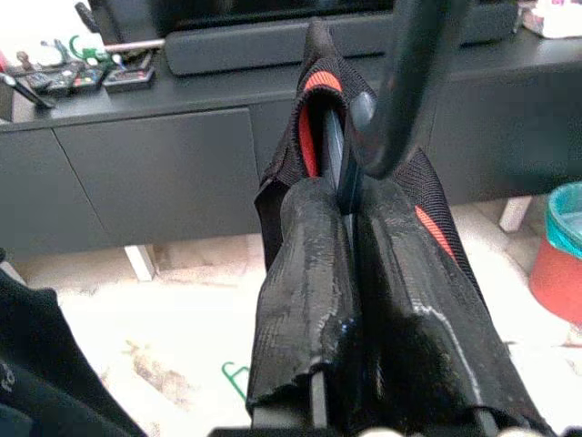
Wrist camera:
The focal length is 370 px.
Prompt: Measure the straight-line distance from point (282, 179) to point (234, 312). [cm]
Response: 86.2

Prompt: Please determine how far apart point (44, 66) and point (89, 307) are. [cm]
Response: 62.6

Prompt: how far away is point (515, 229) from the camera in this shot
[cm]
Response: 104.4

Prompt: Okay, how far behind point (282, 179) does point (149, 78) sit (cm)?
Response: 64.9

